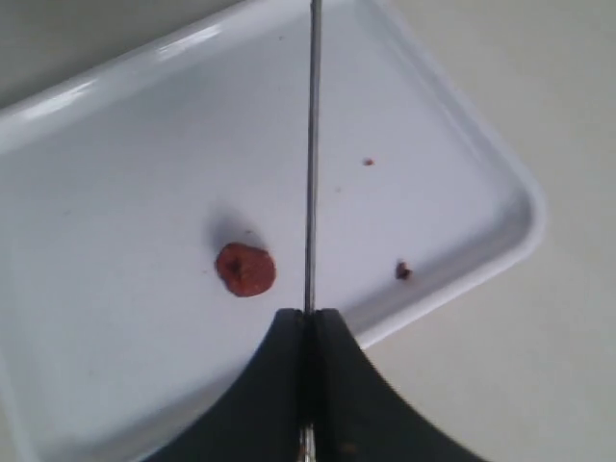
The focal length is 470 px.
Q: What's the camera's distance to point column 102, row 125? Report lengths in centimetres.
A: Approximately 25.6 centimetres.
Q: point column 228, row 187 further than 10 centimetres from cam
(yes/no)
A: Yes.
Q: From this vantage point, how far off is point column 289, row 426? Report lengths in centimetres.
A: Approximately 6.9 centimetres.
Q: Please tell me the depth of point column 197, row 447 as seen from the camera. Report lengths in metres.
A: Approximately 0.063 metres.
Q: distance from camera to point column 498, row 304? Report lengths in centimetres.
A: Approximately 21.8 centimetres.
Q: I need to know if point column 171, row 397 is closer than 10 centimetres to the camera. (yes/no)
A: No.
